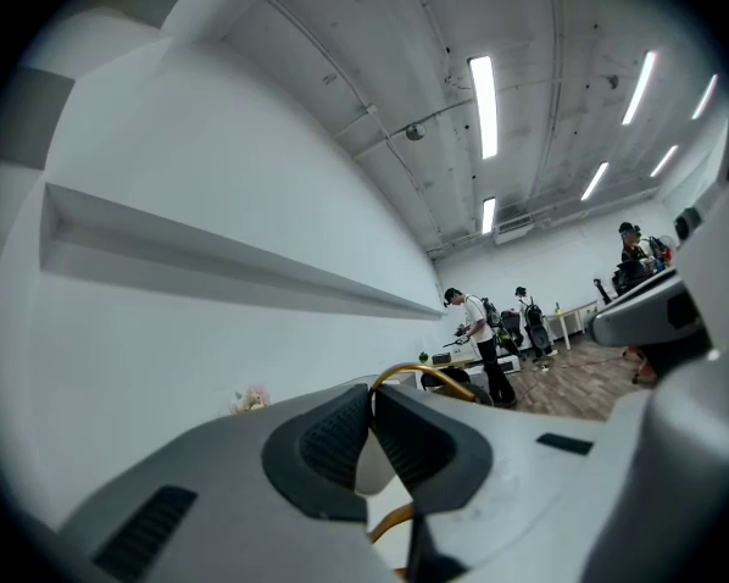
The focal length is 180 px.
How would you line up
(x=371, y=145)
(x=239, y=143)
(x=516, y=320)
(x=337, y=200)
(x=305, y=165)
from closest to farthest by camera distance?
(x=239, y=143), (x=305, y=165), (x=337, y=200), (x=371, y=145), (x=516, y=320)

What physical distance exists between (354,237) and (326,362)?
81.7 cm

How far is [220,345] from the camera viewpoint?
0.50 m

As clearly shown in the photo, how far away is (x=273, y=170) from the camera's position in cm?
72.0

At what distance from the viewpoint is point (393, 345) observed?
1608 millimetres

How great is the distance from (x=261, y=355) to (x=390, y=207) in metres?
2.64

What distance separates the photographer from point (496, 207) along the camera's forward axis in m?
3.47

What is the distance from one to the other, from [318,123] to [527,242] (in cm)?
556.3

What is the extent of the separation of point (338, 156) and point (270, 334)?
1667 millimetres

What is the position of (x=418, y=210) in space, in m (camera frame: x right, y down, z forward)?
(0.957, -1.438, 3.018)

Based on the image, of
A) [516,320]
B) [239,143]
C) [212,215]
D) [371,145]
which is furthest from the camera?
[516,320]

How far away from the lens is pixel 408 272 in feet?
7.40

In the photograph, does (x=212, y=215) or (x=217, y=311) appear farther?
(x=217, y=311)

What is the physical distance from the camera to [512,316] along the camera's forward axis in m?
3.73

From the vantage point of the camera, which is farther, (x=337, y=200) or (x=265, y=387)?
(x=337, y=200)

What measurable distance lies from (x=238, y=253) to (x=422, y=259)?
137.16 inches

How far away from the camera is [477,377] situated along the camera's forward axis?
2592 millimetres

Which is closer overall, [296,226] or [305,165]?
[296,226]

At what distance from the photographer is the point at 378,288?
1299 mm

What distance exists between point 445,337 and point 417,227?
2.57 m

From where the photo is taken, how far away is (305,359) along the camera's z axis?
2.573 ft

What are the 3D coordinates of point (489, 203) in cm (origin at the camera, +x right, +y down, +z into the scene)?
(210.7, -149.4, 256.3)

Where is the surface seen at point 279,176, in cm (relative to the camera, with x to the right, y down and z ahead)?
(-40.7, -55.1, 75.0)
